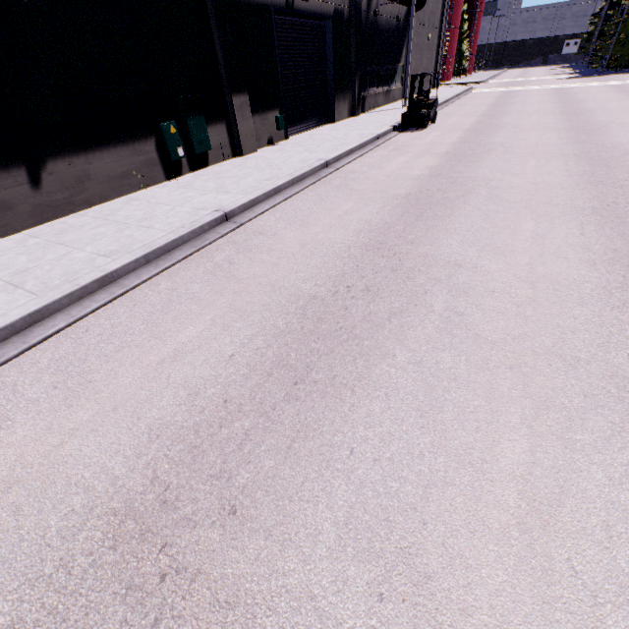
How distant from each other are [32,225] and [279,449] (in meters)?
8.34

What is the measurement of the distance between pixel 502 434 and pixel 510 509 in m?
0.62

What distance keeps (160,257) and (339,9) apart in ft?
58.5

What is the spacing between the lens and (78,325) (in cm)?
450

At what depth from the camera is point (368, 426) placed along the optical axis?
2883 mm

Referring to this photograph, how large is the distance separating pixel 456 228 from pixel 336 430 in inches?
195

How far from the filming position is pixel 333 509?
7.72 ft

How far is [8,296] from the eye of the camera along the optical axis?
4797 mm

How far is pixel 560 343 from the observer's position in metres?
3.51

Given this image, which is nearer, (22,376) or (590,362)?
(590,362)

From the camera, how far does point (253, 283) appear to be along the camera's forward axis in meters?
5.06

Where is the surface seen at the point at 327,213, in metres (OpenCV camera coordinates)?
(0.31, -2.34, 7.30)

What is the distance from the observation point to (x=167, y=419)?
3113mm

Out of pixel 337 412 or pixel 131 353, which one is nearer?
pixel 337 412

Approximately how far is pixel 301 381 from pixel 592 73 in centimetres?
5609

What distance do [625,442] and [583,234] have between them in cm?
440

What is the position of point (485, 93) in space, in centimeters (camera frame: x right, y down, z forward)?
(1531, -1981, 2823)

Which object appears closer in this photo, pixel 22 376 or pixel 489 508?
pixel 489 508

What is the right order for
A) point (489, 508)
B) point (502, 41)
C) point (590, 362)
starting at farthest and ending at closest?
point (502, 41)
point (590, 362)
point (489, 508)

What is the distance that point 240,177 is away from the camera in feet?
31.5

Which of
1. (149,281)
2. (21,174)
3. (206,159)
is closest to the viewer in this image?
(149,281)

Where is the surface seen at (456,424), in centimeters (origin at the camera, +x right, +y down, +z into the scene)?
(128, 99, 283)

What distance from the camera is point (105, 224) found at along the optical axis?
23.3 ft
